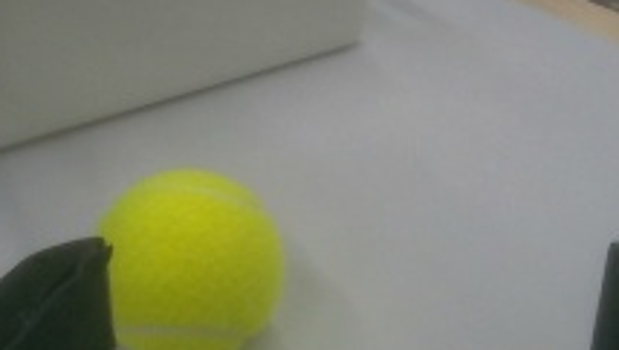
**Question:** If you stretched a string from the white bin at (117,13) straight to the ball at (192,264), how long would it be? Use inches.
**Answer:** 7.1 inches

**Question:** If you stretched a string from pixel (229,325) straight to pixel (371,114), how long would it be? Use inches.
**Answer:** 7.7 inches

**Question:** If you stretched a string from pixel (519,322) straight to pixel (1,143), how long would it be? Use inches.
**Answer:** 10.3 inches

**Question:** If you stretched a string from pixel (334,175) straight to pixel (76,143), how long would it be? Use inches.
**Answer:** 5.4 inches

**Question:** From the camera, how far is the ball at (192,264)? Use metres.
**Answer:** I'd estimate 0.184 metres.

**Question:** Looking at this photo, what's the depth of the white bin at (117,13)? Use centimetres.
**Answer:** The white bin at (117,13) sits about 31.6 centimetres away.

